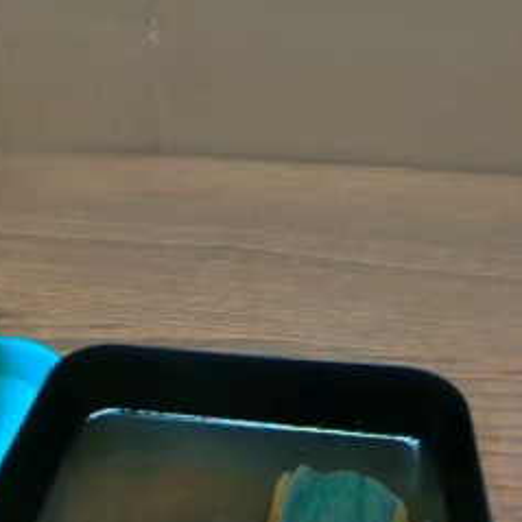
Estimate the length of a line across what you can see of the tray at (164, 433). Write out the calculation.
Actual span ≈ 18.6 cm
Edge pixels: (5, 458), (477, 458)
Span in pixels = 477 − 5 = 472 px
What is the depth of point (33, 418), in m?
0.30
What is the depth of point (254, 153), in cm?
64.9
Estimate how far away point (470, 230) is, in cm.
52.0
